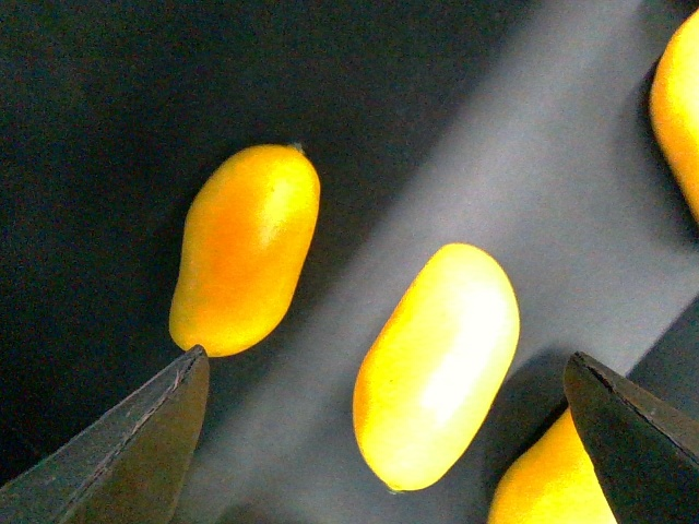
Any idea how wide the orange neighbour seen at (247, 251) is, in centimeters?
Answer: Roughly 6.2 centimeters
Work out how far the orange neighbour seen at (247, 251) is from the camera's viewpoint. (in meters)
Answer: Roughly 0.205 meters
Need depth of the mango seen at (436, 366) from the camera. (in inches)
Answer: Roughly 7.3 inches
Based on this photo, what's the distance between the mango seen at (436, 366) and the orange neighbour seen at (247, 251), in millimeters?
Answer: Roughly 100 millimeters
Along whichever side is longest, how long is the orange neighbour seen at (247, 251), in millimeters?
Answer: Roughly 110 millimeters
